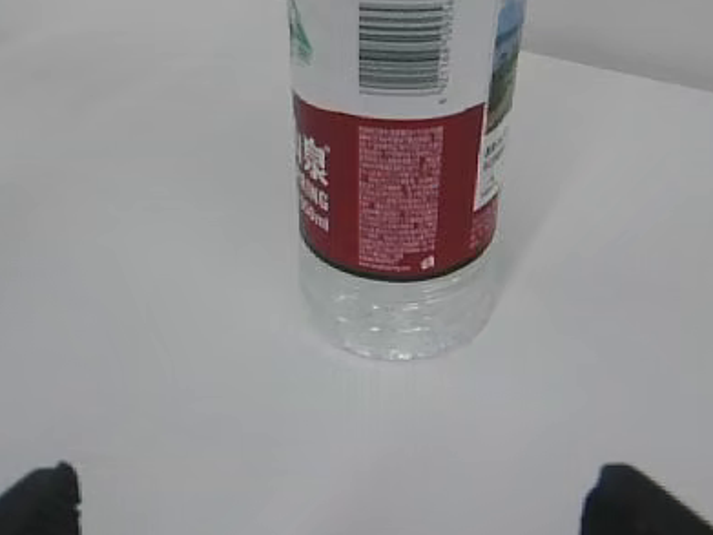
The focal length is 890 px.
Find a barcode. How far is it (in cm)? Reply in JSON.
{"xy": [405, 33], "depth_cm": 21.3}
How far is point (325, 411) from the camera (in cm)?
26.9
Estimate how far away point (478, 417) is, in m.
0.265
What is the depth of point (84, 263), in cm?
33.0
